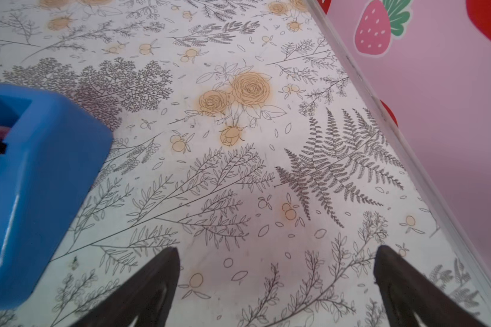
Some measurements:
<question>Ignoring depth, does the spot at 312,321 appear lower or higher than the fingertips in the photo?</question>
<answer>The spot at 312,321 is lower in the photo.</answer>
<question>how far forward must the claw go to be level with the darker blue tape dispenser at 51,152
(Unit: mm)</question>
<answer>For the fingertips to be even with the darker blue tape dispenser at 51,152, the arm must advance 42 mm.</answer>
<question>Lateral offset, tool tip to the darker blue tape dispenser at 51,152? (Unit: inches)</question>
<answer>The side-to-side move that centers the gripper on the darker blue tape dispenser at 51,152 is 5 in left.</answer>
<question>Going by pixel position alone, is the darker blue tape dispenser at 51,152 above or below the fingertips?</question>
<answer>In the camera image, the darker blue tape dispenser at 51,152 is above the fingertips.</answer>
